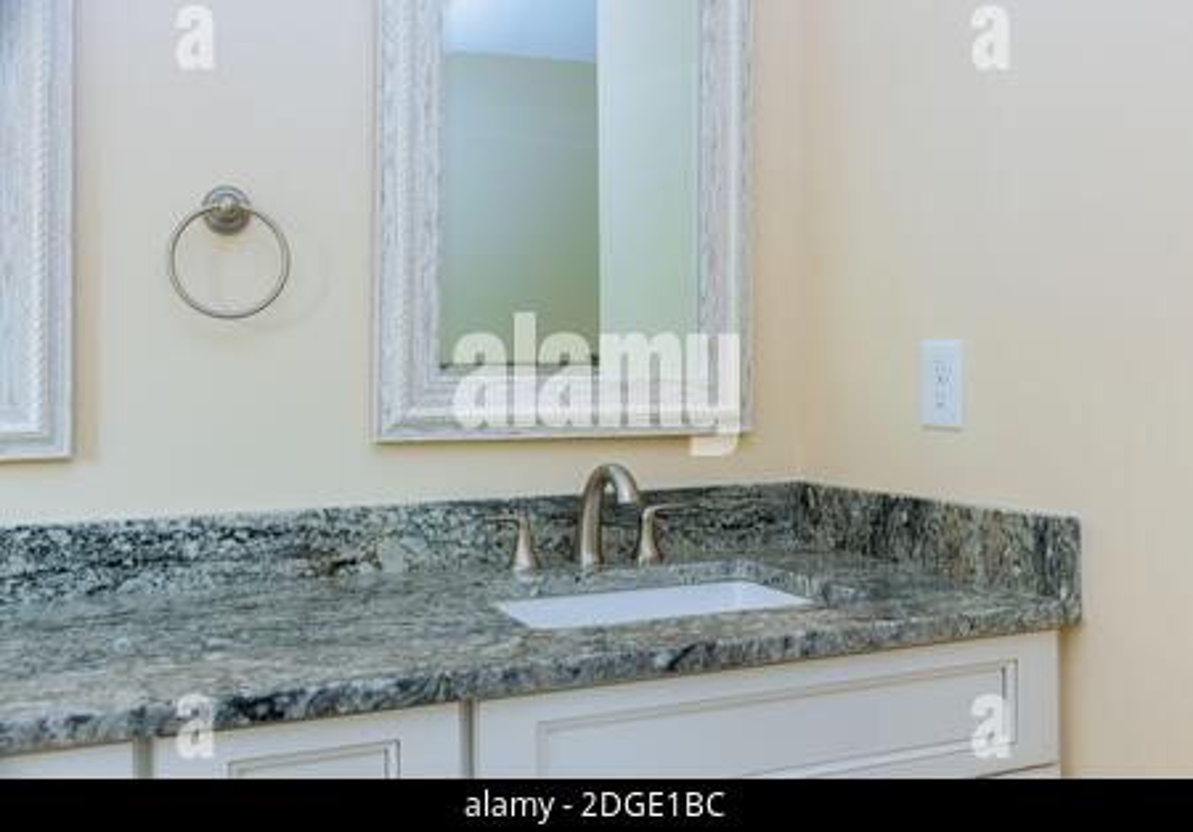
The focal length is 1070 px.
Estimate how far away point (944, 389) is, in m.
1.42
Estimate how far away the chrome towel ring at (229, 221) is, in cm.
134.8
